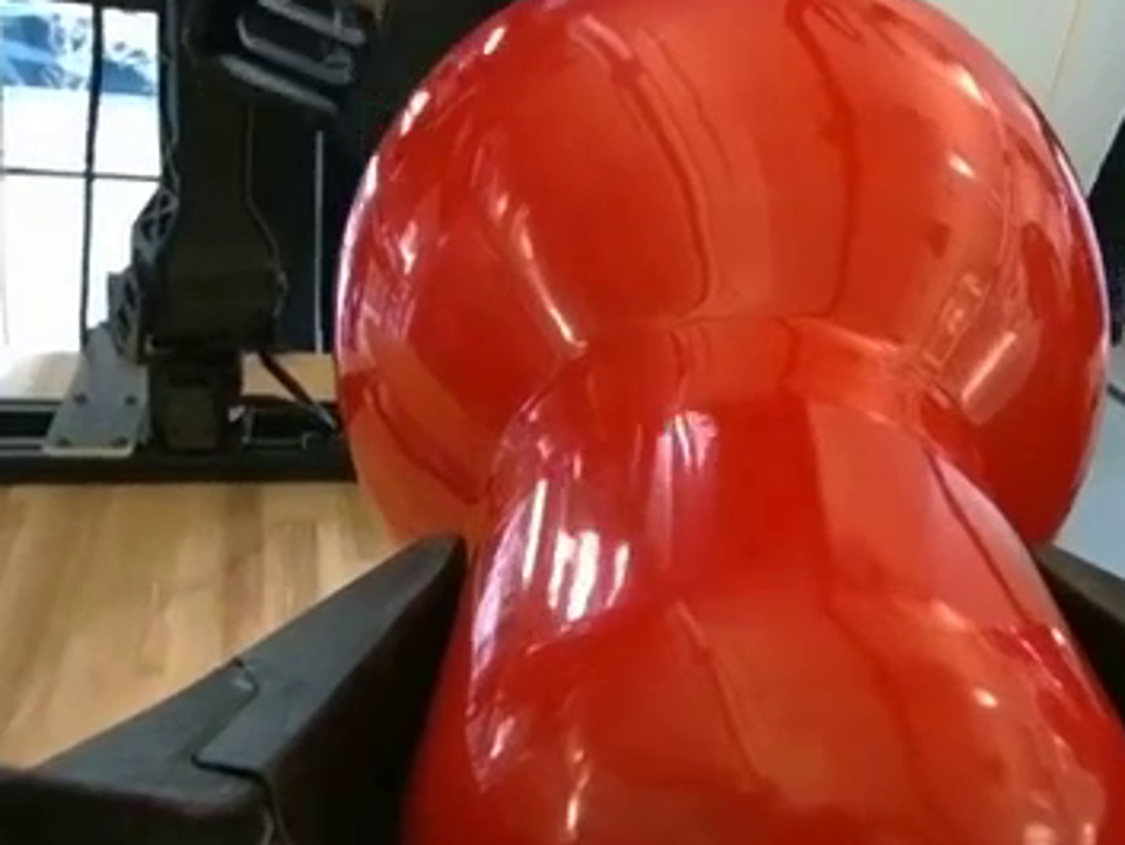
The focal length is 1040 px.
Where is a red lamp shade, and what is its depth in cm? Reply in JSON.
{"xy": [721, 330], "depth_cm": 9.8}
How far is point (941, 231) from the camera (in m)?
0.104
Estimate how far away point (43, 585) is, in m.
0.544
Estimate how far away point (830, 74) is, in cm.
10.8
